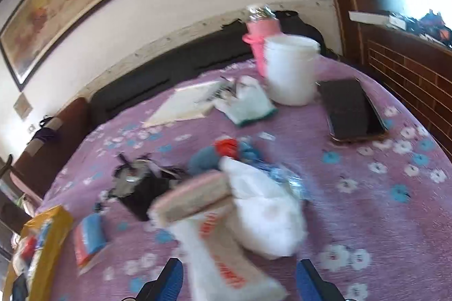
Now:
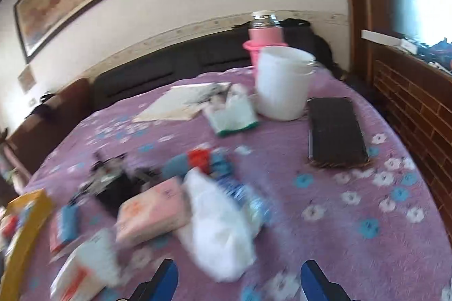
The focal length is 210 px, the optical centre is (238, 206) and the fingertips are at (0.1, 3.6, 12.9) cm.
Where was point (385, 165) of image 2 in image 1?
[401, 134]
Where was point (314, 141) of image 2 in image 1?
[333, 120]
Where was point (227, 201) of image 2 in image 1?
[269, 180]
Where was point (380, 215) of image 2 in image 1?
[407, 180]
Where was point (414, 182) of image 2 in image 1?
[431, 146]
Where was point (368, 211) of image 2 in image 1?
[396, 178]
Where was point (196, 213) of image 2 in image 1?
[238, 196]
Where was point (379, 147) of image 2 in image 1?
[392, 119]
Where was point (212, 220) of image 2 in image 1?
[256, 201]
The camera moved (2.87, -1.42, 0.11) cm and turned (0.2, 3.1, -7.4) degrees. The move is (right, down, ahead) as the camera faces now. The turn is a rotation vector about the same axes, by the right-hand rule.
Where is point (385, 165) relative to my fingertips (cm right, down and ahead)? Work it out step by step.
In image 1: (401, 134)
Lens distortion: too large to triangulate
Estimated depth ≈ 20.3 cm
Right of the camera ≈ 17.6 cm
Down from the camera ≈ -5.0 cm
From the fingertips = (right, down, depth) − fingertips = (17.6, -5.0, 20.3) − (0.1, 3.6, 12.9) = (17.5, -8.6, 7.4) cm
Between the fingers? no
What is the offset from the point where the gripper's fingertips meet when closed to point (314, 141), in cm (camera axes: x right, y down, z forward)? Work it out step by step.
In image 1: (333, 120)
Lens distortion: too large to triangulate
Estimated depth ≈ 25.2 cm
Right of the camera ≈ 9.9 cm
Down from the camera ≈ -8.6 cm
From the fingertips = (right, down, depth) − fingertips = (9.9, -8.6, 25.2) − (0.1, 3.6, 12.9) = (9.8, -12.2, 12.3) cm
Between the fingers? no
